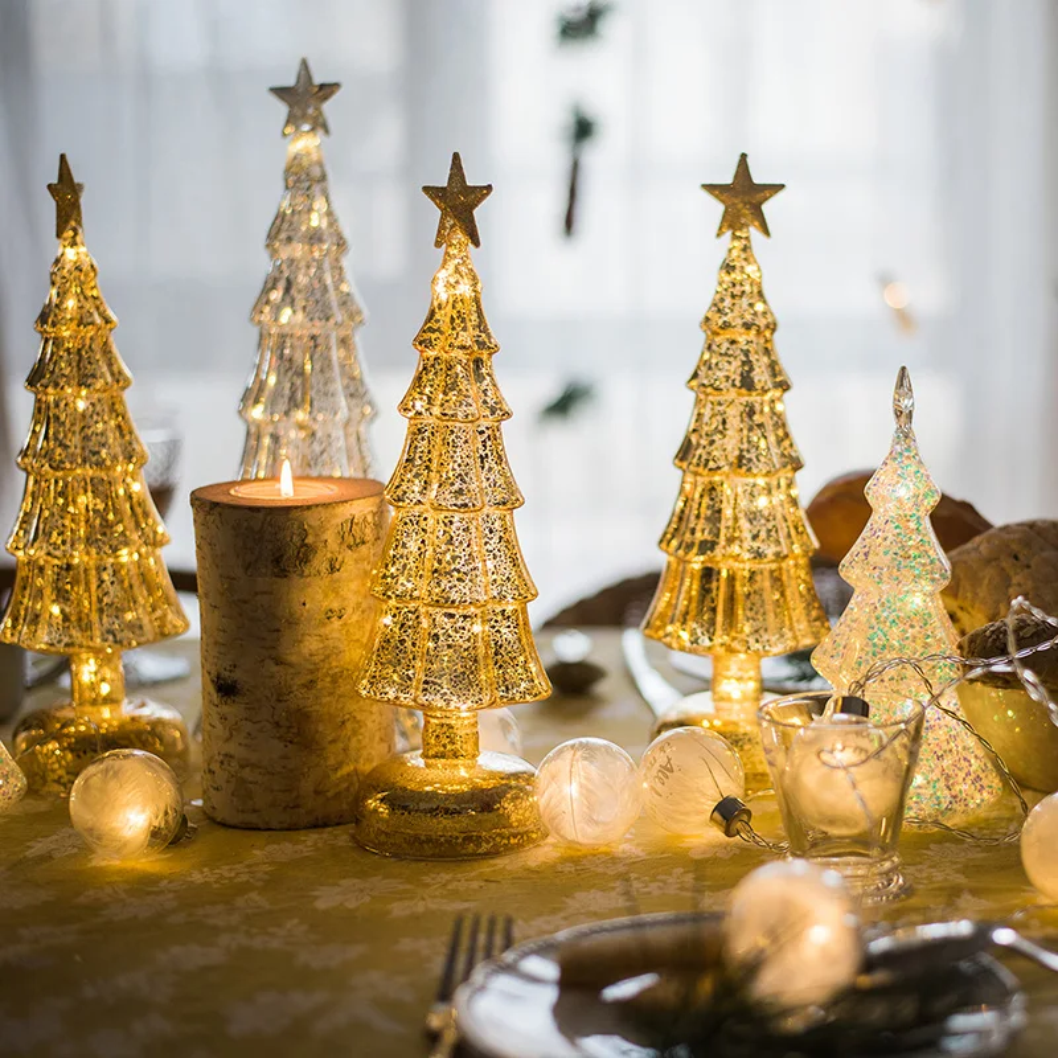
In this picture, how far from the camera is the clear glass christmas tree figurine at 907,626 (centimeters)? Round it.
about 98 centimeters

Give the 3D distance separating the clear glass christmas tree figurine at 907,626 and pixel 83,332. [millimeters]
about 410 millimeters

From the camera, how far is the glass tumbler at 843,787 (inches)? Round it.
about 34 inches

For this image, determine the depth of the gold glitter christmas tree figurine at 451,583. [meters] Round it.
about 0.95 meters

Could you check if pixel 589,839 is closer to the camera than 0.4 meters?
no

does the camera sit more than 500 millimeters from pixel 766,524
yes

